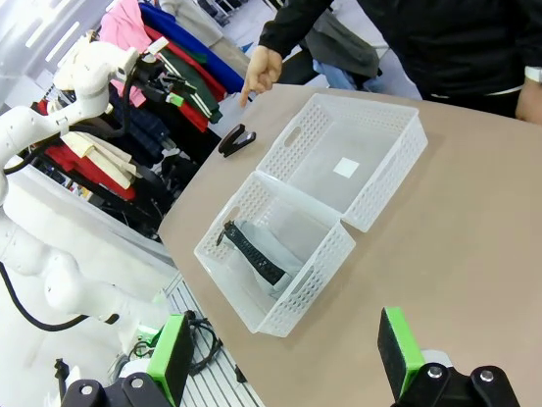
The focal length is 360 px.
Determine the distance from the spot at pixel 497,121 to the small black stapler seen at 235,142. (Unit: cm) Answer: approx. 71.3cm
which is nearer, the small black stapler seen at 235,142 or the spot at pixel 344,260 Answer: the spot at pixel 344,260
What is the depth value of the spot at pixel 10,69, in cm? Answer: approx. 323.7cm
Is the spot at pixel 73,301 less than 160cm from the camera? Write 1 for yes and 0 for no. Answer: 1
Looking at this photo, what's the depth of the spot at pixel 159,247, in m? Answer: approx. 2.529m
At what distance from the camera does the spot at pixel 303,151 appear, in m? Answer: approx. 0.764m
